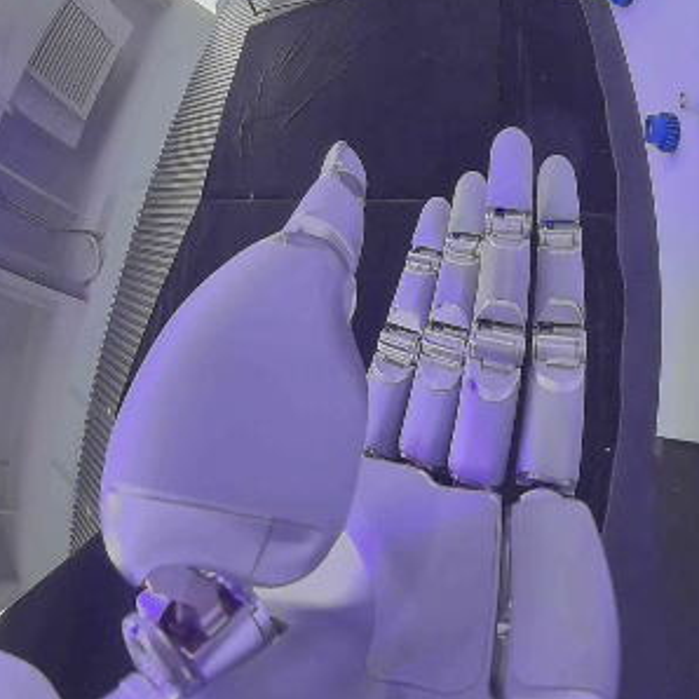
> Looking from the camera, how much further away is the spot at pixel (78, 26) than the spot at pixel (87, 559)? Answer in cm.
43.3
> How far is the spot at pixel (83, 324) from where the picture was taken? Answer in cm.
134.0
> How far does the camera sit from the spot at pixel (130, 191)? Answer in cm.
133.8
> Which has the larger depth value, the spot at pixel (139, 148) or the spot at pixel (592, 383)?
spot at pixel (139, 148)
